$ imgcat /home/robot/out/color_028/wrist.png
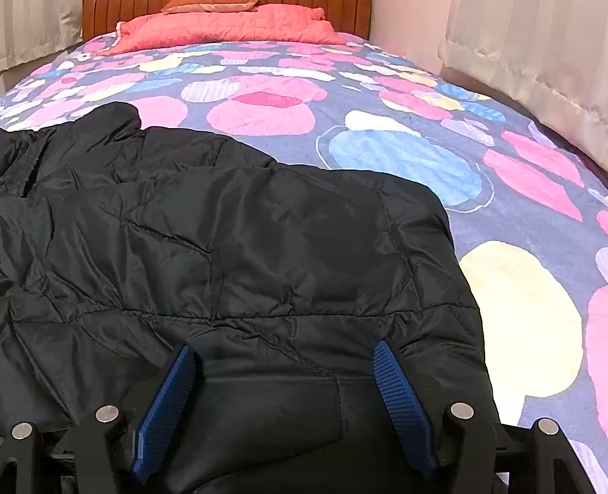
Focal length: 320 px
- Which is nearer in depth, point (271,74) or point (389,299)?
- Point (389,299).
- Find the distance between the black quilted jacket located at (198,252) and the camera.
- 12.9 cm.
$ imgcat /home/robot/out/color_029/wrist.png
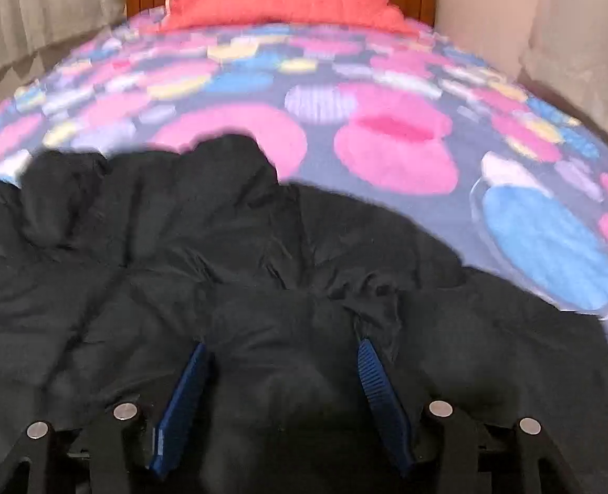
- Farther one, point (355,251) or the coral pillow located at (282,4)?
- The coral pillow located at (282,4).
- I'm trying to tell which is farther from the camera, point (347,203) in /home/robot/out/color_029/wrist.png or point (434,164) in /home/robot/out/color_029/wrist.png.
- Point (434,164) in /home/robot/out/color_029/wrist.png.
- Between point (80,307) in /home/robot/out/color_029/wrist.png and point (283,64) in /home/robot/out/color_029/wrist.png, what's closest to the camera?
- Point (80,307) in /home/robot/out/color_029/wrist.png.
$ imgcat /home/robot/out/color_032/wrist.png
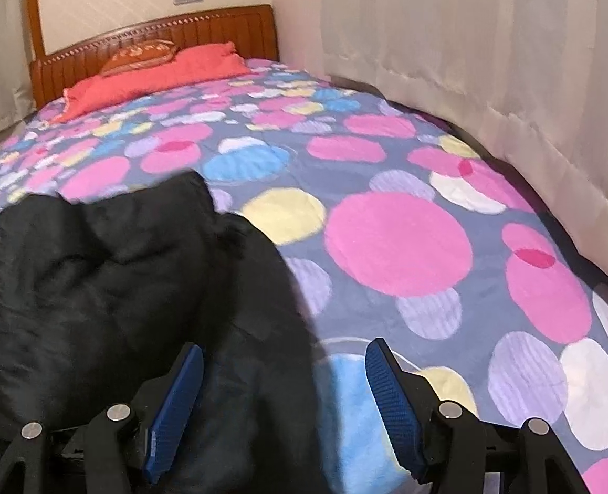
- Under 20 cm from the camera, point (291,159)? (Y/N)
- N.
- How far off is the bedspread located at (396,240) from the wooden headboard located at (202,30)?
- 173.1 cm.
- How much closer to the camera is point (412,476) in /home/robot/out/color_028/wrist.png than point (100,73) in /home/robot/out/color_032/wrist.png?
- 103.6 cm.
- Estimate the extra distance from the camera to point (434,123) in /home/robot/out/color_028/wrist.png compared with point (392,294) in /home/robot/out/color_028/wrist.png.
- 25.4 cm.
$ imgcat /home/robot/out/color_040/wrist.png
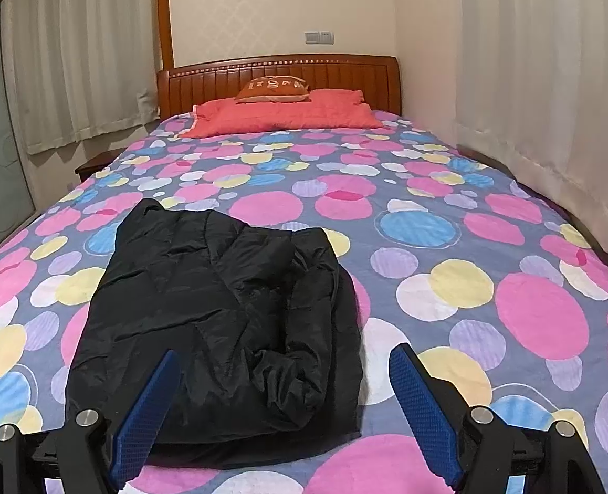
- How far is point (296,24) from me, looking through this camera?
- 157.8 cm.
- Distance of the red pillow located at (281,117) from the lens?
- 138.0 cm.
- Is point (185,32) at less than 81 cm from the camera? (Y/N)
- N.
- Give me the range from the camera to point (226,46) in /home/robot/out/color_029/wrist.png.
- 58.2 cm.
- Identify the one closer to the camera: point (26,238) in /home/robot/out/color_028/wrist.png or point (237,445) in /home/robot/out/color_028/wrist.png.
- Point (237,445) in /home/robot/out/color_028/wrist.png.
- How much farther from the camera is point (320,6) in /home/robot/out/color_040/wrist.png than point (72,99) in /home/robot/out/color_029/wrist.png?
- 110.9 cm.
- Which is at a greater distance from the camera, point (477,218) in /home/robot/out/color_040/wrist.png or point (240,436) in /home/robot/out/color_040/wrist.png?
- Point (477,218) in /home/robot/out/color_040/wrist.png.
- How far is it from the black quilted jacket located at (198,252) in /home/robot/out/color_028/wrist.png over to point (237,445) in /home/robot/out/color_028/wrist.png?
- 7.9 cm.
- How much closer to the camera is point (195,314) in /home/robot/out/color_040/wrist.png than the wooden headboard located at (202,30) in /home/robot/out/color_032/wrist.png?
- 116.2 cm.
